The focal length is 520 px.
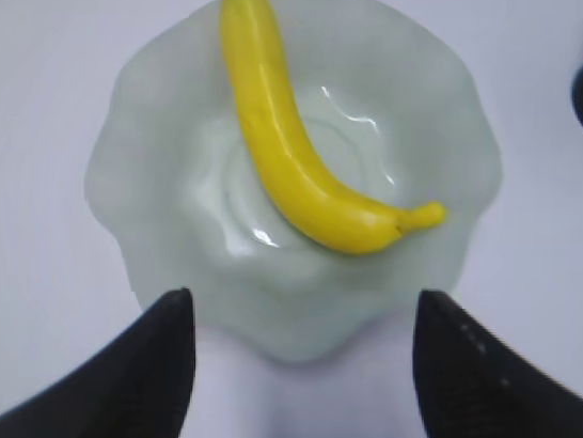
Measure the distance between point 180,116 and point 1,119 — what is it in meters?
0.121

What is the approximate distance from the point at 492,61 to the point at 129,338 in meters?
0.331

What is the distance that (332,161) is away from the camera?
1.079 feet

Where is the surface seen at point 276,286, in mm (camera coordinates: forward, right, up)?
(300, -9, -38)

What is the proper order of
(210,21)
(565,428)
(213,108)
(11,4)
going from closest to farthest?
(565,428), (210,21), (213,108), (11,4)

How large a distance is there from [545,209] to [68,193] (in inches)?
11.39

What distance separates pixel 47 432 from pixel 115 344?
2.6 centimetres

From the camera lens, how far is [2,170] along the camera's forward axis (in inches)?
12.70

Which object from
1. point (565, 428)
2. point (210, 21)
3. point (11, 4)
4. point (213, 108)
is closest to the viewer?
point (565, 428)

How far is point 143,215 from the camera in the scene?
0.923ft

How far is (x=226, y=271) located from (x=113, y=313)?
6.7 centimetres

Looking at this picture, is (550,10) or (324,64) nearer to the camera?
(324,64)

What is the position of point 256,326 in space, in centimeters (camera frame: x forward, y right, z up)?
(26.5, -1.7, -5.3)

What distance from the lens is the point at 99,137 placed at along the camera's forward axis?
0.276 metres

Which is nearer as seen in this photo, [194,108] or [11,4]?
[194,108]

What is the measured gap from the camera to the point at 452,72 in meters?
0.293

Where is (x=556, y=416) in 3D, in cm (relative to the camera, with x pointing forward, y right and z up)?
(7.3, 3.6, -2.6)

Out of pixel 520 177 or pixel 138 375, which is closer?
pixel 138 375

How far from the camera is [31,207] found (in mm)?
316

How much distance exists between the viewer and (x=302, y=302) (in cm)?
28.9

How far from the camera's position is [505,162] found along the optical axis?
0.331 m

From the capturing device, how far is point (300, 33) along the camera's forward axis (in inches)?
12.19

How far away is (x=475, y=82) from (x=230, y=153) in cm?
17.0
